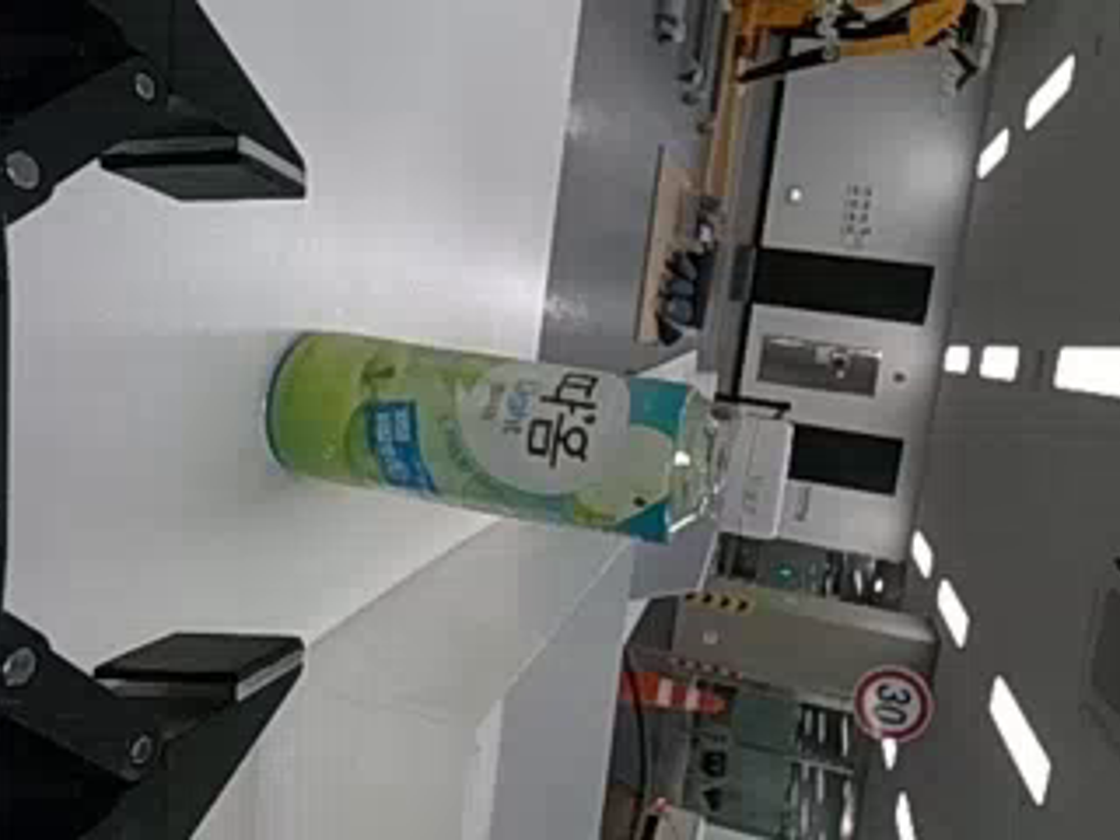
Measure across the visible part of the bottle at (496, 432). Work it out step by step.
Real size ≈ 5.1 cm
Edge pixels: (484, 509), (509, 360)
Size in the image = √((509 − 484)² + (509 − 360)²) = 151 px
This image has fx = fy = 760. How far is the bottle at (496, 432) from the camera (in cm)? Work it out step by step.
Distance = focal length × real size ÷ size in the image = 760 × 5.1 ÷ 151 = 25.7 cm
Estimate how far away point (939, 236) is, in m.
10.480
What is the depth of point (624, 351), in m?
4.423
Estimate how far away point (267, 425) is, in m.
0.285
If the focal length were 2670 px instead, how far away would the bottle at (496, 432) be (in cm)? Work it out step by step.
Distance = focal length × real size ÷ size in the image = 2670 × 5.1 ÷ 151 = 90.2 cm
